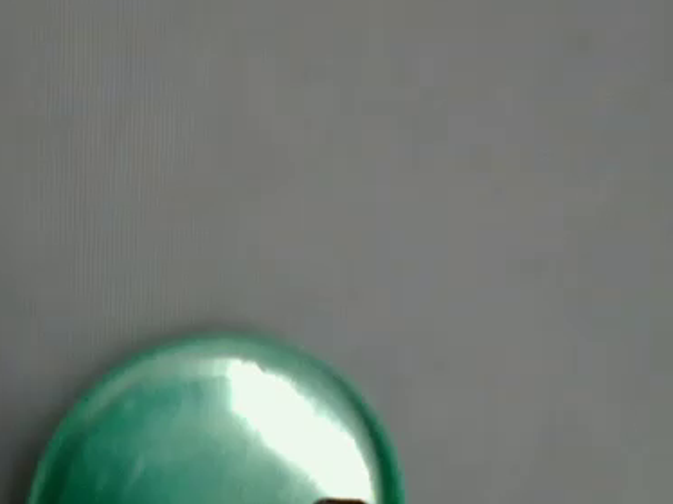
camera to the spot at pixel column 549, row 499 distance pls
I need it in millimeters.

268

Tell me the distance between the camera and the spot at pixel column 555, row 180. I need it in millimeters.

264

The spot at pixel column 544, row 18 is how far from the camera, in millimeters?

260

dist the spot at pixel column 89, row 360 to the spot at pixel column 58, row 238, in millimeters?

28

